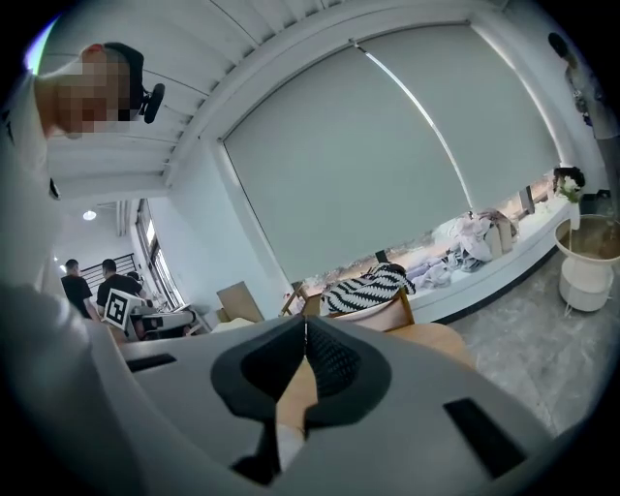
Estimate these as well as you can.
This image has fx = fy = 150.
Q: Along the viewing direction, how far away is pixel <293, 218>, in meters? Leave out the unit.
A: 1.279
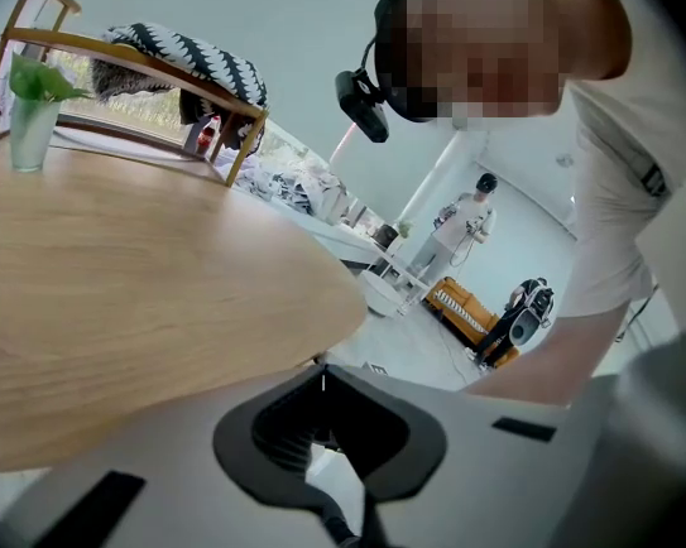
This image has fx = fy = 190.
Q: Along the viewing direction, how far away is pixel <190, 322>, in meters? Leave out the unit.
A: 0.121
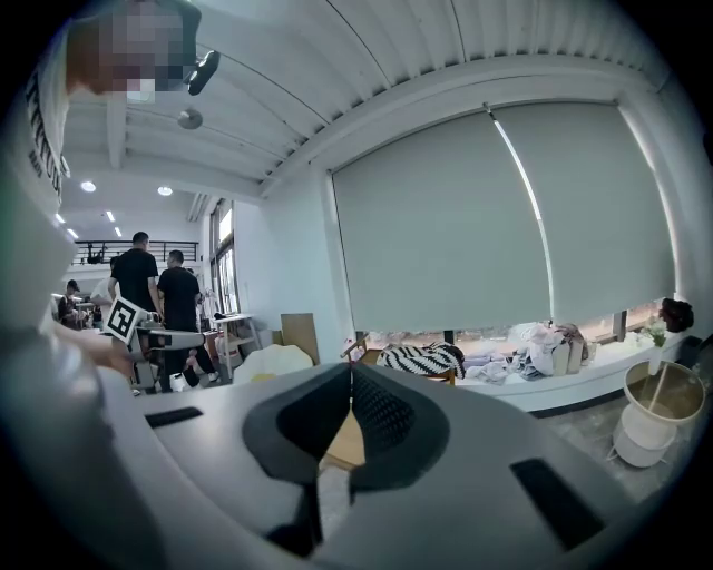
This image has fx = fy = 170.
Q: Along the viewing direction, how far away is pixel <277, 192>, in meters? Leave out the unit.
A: 2.046
